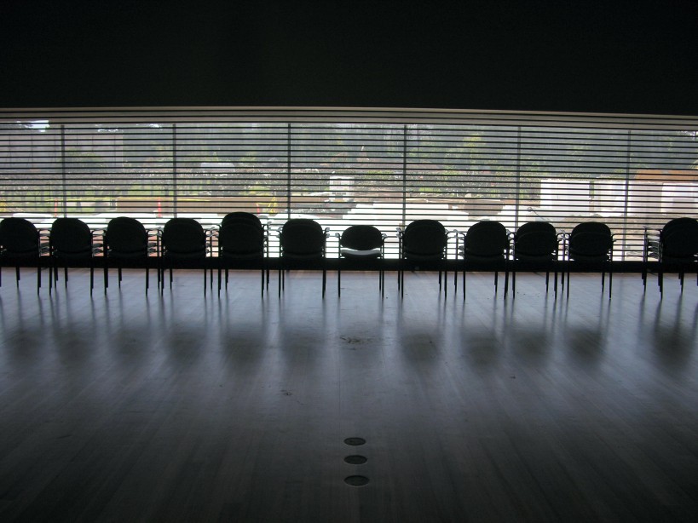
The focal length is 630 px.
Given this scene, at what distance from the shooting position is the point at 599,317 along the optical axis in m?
7.02

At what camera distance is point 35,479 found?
10.2ft

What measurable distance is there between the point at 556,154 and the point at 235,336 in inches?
258

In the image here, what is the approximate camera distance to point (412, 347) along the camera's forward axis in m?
5.70

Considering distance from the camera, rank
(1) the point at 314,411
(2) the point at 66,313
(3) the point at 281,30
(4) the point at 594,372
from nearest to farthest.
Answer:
(1) the point at 314,411 < (4) the point at 594,372 < (2) the point at 66,313 < (3) the point at 281,30

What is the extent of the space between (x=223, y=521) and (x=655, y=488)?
81.5 inches

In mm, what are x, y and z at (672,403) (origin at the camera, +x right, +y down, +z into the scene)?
(2199, 966, 4297)

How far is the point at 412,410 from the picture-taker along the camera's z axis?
13.5 ft

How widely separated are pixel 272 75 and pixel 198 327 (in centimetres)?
454

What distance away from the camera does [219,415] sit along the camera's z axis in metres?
3.99

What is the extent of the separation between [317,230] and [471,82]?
3.41 m

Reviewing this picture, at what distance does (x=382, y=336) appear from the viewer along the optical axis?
6.07m

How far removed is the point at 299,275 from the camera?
9.85 metres

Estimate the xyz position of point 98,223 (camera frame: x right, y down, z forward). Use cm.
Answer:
(-404, -61, 1018)

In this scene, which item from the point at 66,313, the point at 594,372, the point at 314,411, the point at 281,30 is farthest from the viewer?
the point at 281,30

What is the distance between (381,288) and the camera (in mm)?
8336

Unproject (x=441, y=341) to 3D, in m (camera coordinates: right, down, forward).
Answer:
(0.87, 0.75, 5.92)

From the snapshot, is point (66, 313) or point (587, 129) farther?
point (587, 129)

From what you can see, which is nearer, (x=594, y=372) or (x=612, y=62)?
(x=594, y=372)

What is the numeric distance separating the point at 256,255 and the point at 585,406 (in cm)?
494

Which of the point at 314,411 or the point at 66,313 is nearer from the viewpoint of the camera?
the point at 314,411

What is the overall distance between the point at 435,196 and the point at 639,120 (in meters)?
3.42

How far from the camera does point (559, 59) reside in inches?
371
